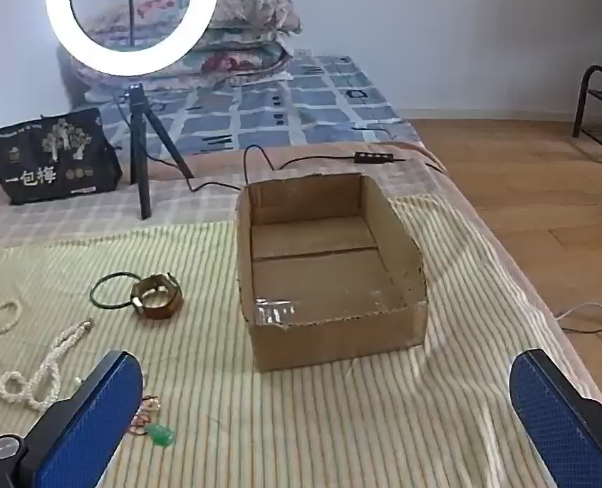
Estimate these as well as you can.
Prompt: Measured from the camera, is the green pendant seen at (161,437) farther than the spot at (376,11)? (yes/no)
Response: no

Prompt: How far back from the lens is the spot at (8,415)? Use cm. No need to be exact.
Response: ~34 cm

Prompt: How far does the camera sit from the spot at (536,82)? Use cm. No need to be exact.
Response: ~180 cm

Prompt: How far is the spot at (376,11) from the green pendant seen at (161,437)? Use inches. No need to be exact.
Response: ~70 in

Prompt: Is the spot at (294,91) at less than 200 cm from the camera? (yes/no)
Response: yes

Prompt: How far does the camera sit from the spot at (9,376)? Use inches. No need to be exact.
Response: ~15 in

